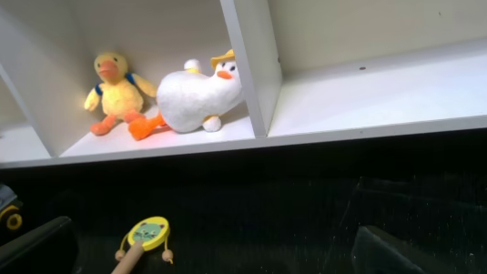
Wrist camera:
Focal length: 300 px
What advance is still needed to bring the fingertips level with the yellow duck plush at (116, 93)? Answer in metres.

0.366

Tell me how to nudge the arm so it's aiming right at the small yellow rattle drum at (146, 236). Answer in metres. Count right and down as positive.

(-0.087, 0.191)

What's the along-axis gap between the gripper tips and the white goose plush at (197, 96)? Answer in metres.

0.255

